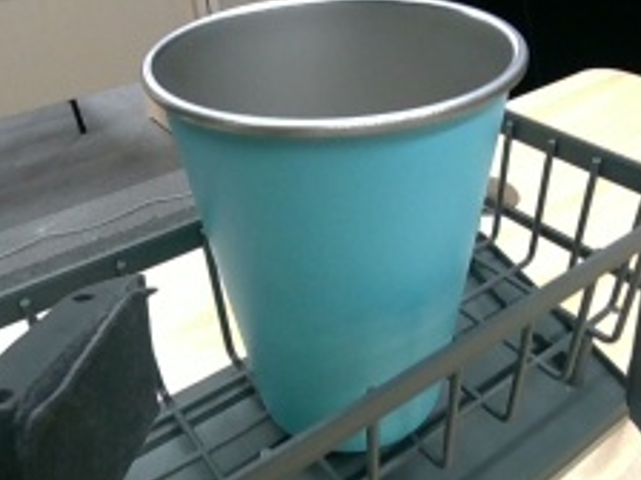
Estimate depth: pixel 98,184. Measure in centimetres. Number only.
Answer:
187.3
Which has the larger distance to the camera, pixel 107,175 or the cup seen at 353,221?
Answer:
pixel 107,175
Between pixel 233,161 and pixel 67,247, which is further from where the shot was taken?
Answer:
pixel 67,247
